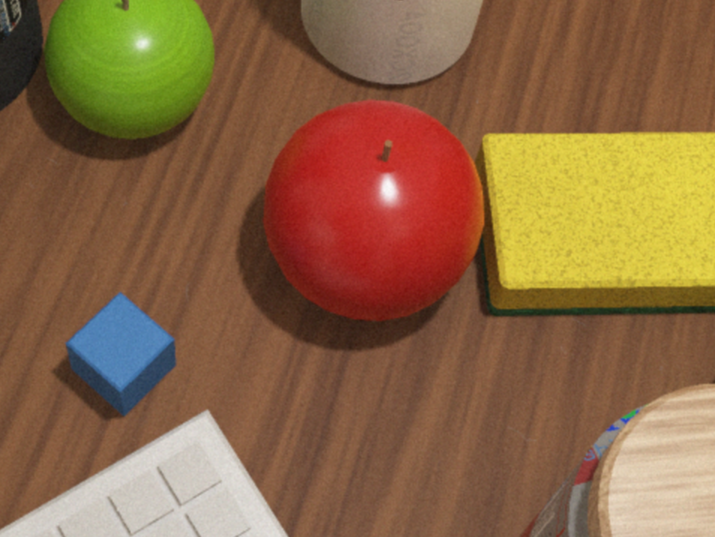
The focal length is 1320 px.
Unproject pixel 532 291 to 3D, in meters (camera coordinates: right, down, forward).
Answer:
(0.064, 0.008, 0.490)

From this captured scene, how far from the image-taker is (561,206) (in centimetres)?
50.1

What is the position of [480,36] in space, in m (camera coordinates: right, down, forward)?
(0.053, -0.099, 0.566)

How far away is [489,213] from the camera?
0.503 m

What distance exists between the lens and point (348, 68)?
0.541m

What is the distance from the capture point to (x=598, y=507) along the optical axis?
333 mm

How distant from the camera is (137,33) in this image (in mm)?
480

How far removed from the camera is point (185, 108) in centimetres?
50.2

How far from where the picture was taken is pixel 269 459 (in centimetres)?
47.7

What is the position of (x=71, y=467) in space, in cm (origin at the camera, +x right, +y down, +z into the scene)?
(-10.1, 7.0, 46.8)

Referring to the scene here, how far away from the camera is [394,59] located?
52.8cm

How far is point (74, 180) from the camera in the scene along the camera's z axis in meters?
0.517
